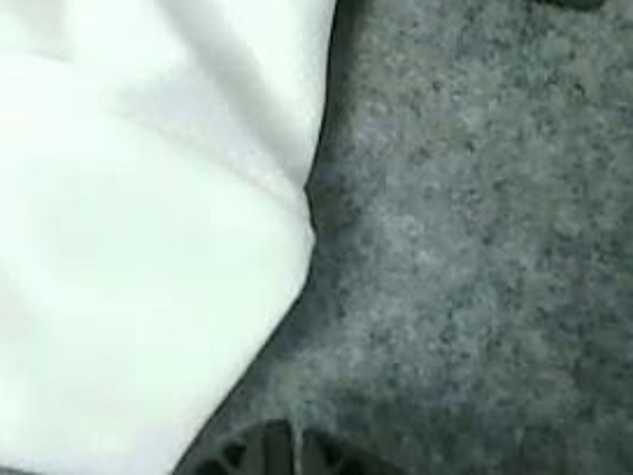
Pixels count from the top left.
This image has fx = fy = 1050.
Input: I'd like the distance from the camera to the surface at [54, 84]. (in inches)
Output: It's roughly 5.2 in from the lens.
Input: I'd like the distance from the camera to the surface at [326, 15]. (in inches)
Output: It's roughly 6.0 in from the lens.
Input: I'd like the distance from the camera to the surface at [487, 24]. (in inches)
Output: It's roughly 7.0 in from the lens.
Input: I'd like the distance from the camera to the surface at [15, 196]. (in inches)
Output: It's roughly 4.9 in from the lens.
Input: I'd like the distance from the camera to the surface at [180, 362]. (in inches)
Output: It's roughly 5.0 in from the lens.
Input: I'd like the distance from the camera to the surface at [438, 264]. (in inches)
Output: It's roughly 6.5 in from the lens.
